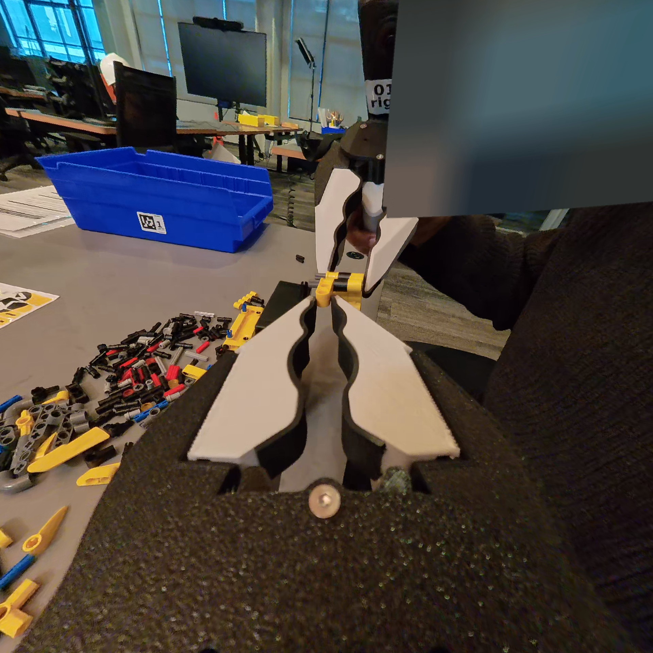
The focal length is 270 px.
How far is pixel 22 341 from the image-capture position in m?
0.26

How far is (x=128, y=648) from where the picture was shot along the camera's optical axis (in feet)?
0.12

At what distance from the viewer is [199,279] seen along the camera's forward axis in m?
0.38

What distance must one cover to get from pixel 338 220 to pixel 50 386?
26.5 cm

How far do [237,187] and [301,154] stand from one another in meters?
1.12

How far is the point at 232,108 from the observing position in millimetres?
4998

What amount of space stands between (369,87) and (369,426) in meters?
0.24

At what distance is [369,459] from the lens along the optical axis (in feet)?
0.23

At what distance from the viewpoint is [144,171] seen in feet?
1.88

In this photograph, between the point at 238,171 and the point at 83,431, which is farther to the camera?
the point at 238,171

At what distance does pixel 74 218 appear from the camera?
0.45 m

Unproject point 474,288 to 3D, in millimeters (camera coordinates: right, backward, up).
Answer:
(176, -326, 45)

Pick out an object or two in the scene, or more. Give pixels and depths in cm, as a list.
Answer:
- grey table (141, 275): 37.1 cm
- blue bin (159, 198): 40.5 cm

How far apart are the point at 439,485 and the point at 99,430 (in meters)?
0.23

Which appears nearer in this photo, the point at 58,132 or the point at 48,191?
the point at 48,191

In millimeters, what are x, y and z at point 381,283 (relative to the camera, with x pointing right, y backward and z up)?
(89, -440, 69)

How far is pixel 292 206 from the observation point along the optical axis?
1999 millimetres
